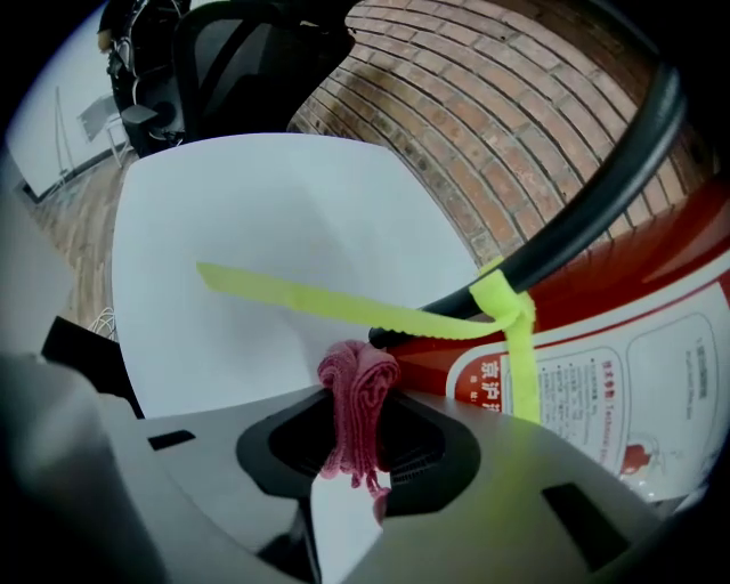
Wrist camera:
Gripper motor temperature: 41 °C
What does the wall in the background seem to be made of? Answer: Reddish-brown bricks
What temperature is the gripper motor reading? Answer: 41 °C
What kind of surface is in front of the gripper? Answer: It is a plain white tabletop with rounded corners.
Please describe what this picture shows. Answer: A wide-angle view from a gripper shows a bunched pink cloth between its jaws, a white table, and a red cylinder with a white label, a black hose and a yellow-green strap, with a brick wall and a dark chair behind.
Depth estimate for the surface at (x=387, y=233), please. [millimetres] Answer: 258 millimetres
